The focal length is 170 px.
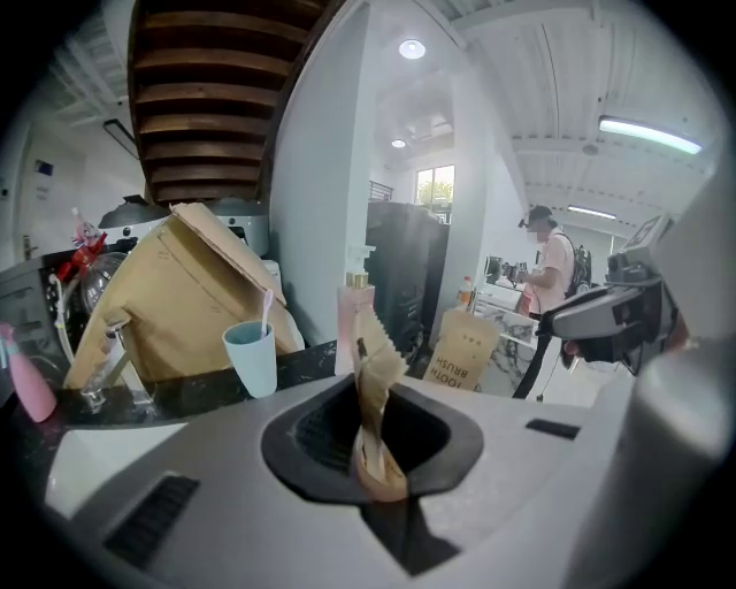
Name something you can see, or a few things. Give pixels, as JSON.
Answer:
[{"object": "kraft pouch", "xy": [465, 350]}]

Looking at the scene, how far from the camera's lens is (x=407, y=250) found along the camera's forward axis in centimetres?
98.4

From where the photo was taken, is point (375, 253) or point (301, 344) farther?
point (375, 253)

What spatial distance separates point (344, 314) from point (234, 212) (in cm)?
122.6

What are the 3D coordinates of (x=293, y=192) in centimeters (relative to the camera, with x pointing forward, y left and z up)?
(113.6, 55.4, 74.1)

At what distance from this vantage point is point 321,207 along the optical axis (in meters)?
0.787

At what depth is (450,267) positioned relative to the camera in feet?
3.991

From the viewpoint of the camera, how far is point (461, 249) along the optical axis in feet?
3.693

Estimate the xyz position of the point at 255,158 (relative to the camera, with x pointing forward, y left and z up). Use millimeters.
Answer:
(1293, 1117, 1333)

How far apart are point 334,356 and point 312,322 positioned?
2.360 ft

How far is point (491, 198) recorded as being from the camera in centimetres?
97.5

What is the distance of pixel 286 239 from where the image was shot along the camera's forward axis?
136.8 centimetres

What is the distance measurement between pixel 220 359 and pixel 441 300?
136.0cm

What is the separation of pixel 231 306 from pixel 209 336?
0.079 m

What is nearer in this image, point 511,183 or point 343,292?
point 343,292

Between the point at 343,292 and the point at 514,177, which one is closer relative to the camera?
the point at 343,292

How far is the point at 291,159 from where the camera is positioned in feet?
3.869

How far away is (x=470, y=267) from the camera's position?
1090 millimetres
